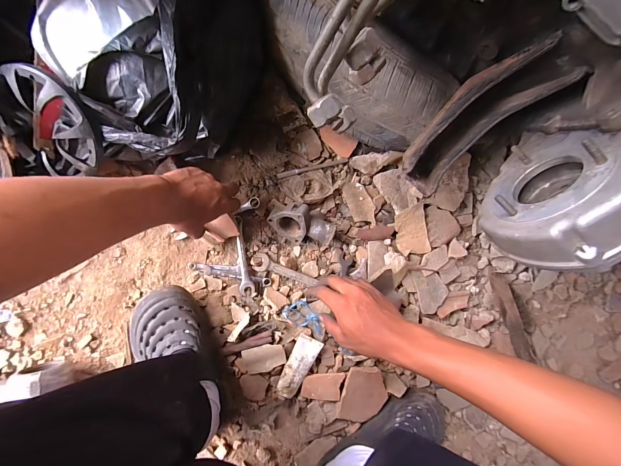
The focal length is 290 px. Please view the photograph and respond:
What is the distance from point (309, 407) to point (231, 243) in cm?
33.6

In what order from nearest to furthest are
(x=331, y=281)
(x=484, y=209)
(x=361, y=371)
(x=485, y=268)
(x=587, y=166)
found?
(x=587, y=166)
(x=484, y=209)
(x=331, y=281)
(x=361, y=371)
(x=485, y=268)

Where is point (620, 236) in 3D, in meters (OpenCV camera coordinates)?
(0.275, 0.003, 0.256)

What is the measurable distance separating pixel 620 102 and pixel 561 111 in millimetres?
61

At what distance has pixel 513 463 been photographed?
1.842 feet

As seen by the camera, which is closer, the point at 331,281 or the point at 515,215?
the point at 515,215

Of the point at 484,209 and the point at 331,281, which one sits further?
the point at 331,281

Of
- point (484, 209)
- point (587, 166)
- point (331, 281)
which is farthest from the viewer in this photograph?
point (331, 281)

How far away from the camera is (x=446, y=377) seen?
1.033 feet

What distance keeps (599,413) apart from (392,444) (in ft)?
0.936

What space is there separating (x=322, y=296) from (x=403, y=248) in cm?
22.1

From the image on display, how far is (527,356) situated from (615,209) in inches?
16.29

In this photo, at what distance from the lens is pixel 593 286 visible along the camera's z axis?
0.621 m

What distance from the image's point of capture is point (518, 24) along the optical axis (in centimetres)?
34.8

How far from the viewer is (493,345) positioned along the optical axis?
586 mm

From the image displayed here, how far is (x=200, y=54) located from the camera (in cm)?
39.0

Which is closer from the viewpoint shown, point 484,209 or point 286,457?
point 484,209

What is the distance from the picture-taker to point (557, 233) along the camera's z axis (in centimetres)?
27.5

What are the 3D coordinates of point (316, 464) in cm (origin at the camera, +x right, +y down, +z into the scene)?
(1.2, 41.7, 52.0)

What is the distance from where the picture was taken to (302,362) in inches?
20.21

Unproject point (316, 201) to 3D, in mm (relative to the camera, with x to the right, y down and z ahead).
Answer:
(11, -60, 550)

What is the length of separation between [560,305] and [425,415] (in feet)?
1.234

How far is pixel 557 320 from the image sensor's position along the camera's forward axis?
604 millimetres
